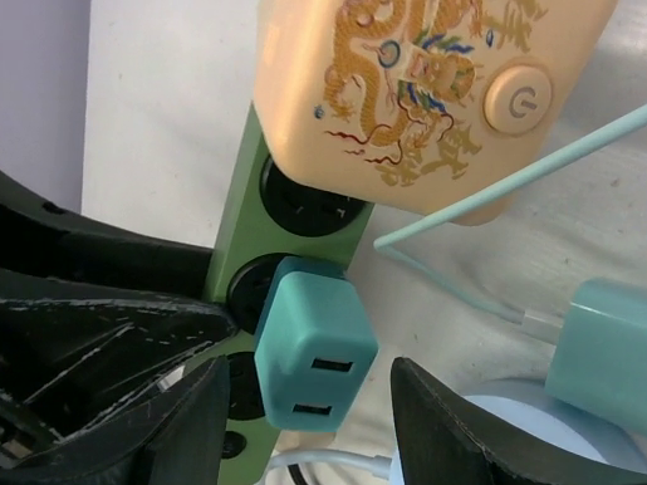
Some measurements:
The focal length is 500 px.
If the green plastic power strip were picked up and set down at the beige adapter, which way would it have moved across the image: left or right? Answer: right
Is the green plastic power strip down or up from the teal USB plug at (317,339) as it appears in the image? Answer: up
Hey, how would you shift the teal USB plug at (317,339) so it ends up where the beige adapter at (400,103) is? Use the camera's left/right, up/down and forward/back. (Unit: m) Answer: right: 0.017, up: 0.052, back: 0.030
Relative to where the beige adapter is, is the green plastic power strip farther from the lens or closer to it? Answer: farther
